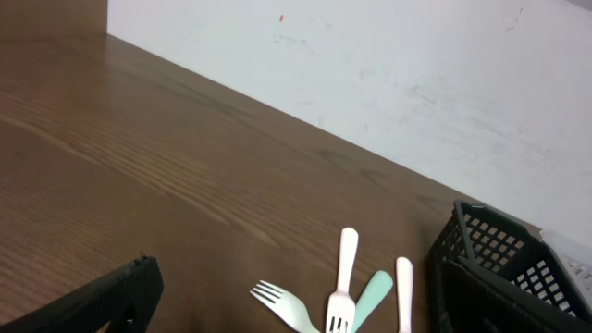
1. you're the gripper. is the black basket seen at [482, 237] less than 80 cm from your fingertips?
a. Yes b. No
a. Yes
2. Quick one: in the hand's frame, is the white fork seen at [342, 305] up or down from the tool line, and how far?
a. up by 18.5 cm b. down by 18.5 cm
b. down by 18.5 cm
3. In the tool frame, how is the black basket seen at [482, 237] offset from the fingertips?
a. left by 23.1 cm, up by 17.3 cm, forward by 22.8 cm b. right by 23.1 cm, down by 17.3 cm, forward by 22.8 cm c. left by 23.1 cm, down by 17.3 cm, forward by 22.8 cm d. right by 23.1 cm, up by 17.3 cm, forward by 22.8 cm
b. right by 23.1 cm, down by 17.3 cm, forward by 22.8 cm
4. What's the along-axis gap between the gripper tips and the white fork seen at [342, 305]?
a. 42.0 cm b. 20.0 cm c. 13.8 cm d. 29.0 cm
c. 13.8 cm
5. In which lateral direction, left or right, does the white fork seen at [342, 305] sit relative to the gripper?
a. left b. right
b. right
